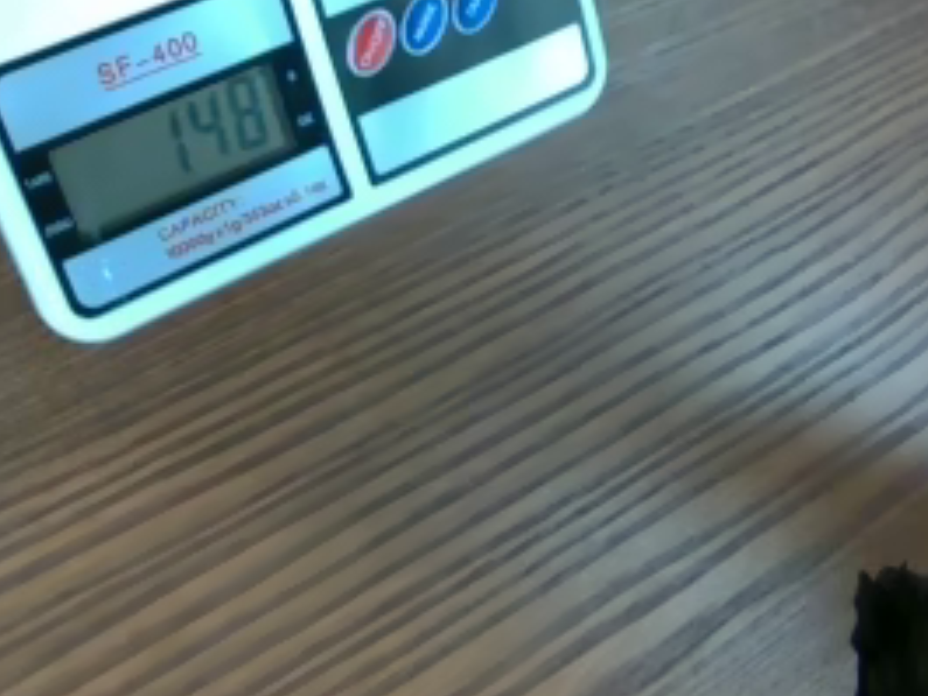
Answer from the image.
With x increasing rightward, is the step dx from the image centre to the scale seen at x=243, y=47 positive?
no
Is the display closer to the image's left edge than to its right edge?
yes
